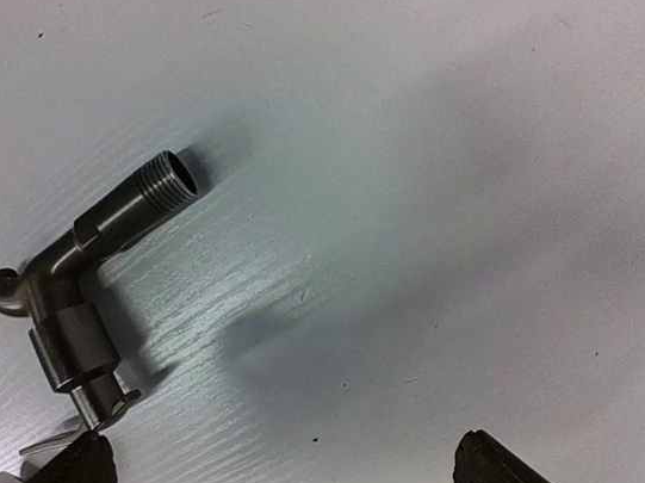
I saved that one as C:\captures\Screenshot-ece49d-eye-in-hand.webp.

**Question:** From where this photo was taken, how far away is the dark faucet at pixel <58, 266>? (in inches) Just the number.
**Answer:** 5.0

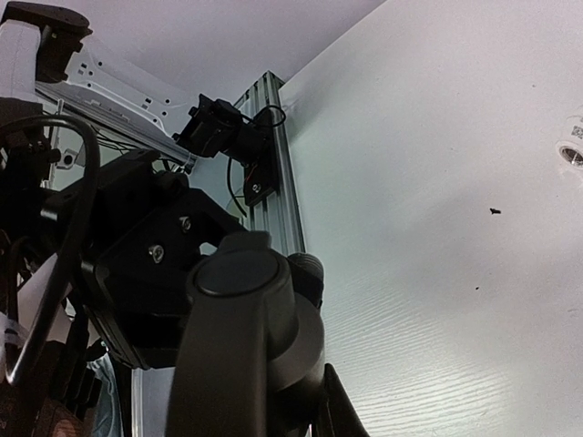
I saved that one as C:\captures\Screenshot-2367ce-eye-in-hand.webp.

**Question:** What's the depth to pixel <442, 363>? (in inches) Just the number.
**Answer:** 8.9

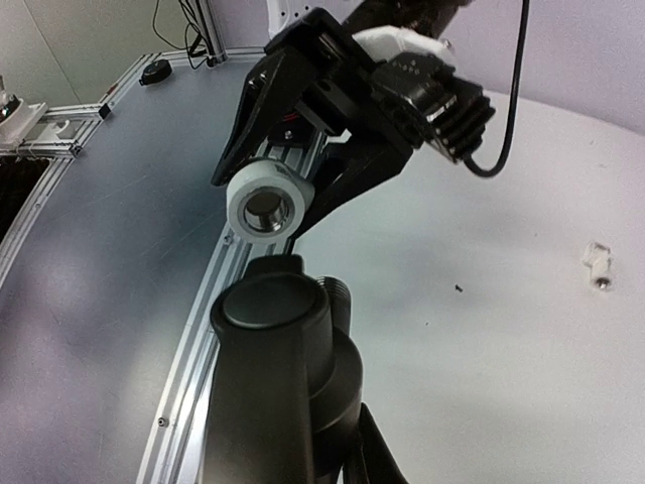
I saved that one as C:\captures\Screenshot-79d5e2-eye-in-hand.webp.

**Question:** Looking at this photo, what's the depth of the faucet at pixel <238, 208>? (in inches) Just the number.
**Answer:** 6.5

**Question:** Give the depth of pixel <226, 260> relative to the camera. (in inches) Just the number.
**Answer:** 17.0

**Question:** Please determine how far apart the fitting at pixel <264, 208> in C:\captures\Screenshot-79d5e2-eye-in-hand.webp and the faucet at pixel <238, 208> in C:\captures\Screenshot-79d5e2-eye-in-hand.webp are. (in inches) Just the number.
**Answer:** 0.6

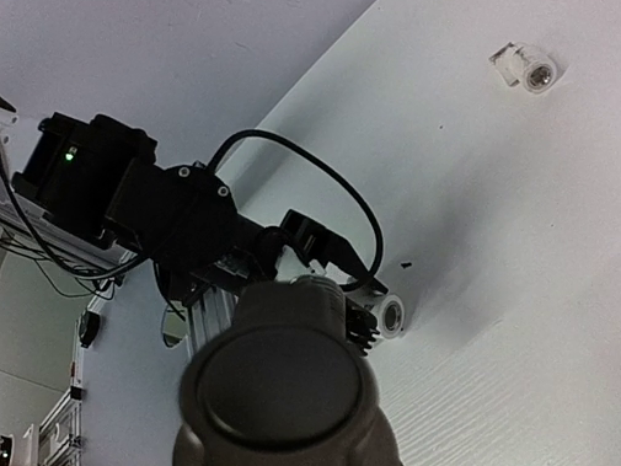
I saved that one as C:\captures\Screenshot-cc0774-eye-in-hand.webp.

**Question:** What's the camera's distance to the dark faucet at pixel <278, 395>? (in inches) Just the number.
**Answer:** 2.2

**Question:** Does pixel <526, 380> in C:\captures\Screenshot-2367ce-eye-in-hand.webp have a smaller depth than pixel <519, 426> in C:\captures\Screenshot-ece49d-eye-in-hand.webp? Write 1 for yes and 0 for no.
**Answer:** 0

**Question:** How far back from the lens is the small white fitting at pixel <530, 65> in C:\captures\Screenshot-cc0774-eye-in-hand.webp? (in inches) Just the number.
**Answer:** 12.8

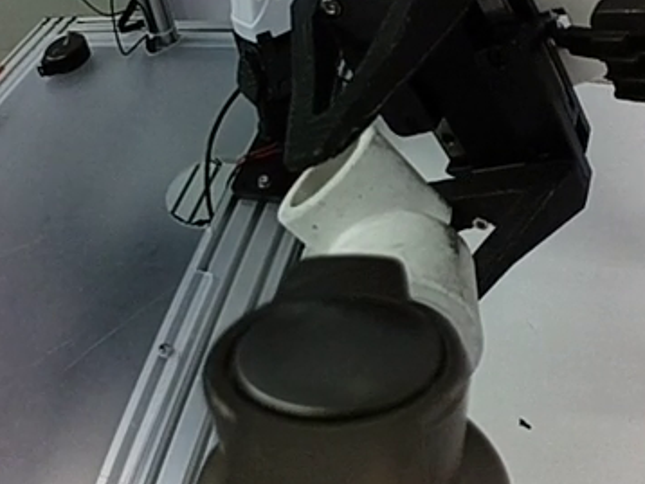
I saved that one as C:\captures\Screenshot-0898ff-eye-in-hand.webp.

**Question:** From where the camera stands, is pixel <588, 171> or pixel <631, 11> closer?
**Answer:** pixel <631, 11>

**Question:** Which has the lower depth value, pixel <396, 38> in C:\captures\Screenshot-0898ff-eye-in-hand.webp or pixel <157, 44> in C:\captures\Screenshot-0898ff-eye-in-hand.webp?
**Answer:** pixel <396, 38> in C:\captures\Screenshot-0898ff-eye-in-hand.webp

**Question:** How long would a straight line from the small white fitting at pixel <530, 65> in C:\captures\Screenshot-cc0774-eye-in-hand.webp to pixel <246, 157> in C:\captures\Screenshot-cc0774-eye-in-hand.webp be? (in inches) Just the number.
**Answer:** 19.3

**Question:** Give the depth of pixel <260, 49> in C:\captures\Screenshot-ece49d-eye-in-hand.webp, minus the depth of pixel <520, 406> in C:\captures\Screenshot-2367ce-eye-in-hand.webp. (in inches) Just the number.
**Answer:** -0.9

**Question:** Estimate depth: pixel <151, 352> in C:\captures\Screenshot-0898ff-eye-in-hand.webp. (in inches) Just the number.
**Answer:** 20.5

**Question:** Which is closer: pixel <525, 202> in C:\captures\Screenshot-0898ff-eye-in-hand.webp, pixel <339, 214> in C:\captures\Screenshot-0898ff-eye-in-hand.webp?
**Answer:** pixel <339, 214> in C:\captures\Screenshot-0898ff-eye-in-hand.webp

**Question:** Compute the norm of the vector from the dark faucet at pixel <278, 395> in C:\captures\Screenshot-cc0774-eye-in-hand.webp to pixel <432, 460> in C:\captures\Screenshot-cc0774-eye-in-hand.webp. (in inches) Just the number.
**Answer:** 11.4

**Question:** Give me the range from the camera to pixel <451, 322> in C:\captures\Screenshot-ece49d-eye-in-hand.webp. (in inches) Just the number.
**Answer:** 5.5

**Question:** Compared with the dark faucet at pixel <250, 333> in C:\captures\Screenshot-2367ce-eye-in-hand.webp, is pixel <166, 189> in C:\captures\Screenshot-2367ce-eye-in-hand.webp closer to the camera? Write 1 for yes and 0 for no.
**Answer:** 0

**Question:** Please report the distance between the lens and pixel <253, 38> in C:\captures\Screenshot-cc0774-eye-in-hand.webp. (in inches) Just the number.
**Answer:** 25.5

